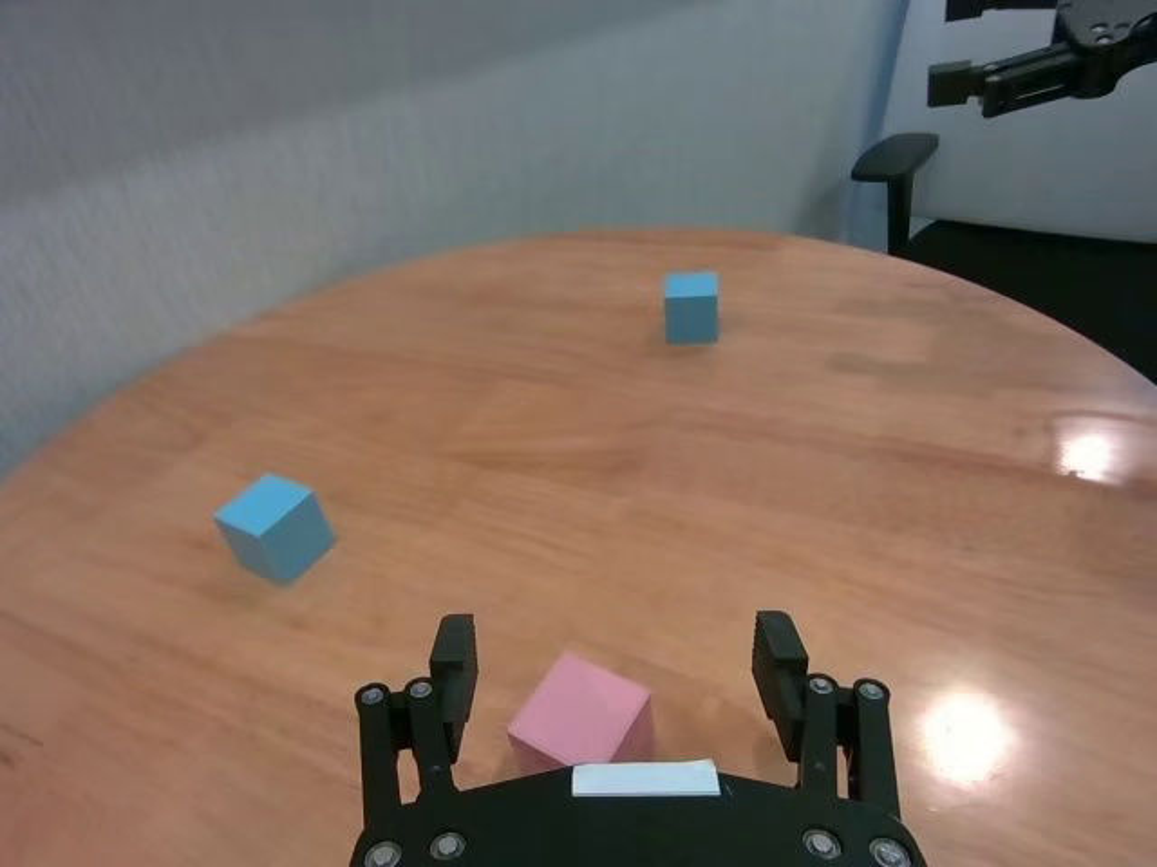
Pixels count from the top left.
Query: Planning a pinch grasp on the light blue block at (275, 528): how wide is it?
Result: Around 4.3 centimeters, I'd say.
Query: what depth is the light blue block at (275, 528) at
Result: Looks like 28.4 centimeters.
